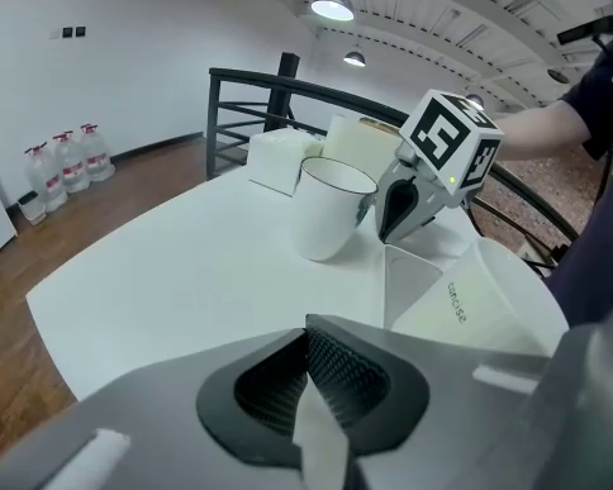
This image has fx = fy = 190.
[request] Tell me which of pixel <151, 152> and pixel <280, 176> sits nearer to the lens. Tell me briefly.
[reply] Pixel <280, 176> is nearer.
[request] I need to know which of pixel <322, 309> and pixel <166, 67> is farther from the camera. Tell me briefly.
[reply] I think pixel <166, 67>.
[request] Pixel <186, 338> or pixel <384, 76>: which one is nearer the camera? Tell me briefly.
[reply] Pixel <186, 338>.
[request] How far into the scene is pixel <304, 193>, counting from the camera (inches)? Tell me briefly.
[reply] Estimated at 6.4 inches.
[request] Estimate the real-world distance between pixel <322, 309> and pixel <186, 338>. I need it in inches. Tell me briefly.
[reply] Looks like 4.3 inches.
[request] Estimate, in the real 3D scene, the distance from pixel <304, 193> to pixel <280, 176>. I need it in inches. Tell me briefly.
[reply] Somewhere around 5.3 inches.
